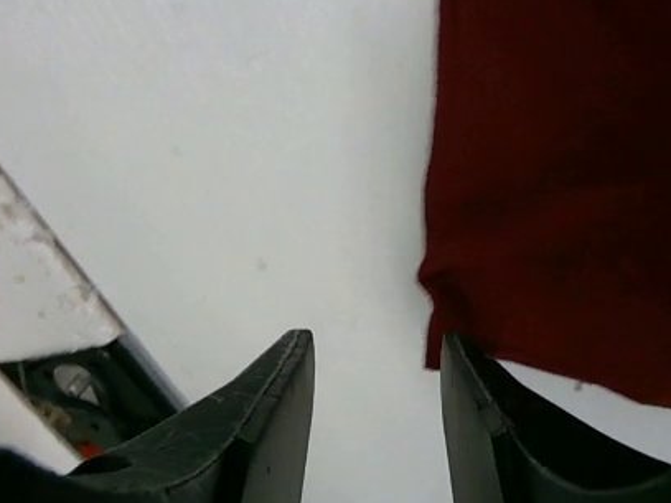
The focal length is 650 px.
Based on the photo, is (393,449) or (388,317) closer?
(388,317)

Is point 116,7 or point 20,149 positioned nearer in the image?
point 116,7

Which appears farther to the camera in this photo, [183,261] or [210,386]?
[210,386]

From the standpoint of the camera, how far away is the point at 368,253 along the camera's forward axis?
232mm

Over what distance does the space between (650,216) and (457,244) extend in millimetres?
59

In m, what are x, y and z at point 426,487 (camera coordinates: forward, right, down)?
(0.300, 0.043, 0.110)

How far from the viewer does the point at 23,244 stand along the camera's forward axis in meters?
0.29

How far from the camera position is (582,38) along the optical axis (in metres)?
0.16

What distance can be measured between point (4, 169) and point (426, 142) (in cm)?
18.2

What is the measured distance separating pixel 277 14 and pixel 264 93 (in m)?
0.03

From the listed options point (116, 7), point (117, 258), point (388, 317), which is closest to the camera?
point (116, 7)

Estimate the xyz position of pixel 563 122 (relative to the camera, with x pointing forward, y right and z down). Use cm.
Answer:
(17.6, 6.3, -3.6)

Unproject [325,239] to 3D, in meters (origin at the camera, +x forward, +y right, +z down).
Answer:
(0.235, -0.003, -0.004)

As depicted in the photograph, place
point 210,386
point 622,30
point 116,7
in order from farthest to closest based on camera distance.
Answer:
point 210,386 → point 116,7 → point 622,30

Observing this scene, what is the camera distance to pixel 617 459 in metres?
0.07

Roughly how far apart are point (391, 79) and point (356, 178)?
0.122 feet

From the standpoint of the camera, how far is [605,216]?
18.7cm

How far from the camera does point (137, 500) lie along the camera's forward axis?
0.154 ft

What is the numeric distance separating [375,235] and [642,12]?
108mm

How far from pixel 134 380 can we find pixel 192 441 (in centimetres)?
25.2

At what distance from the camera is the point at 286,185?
22.8cm

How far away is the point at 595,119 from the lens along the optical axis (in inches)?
6.80

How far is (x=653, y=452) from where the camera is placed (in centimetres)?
23.8
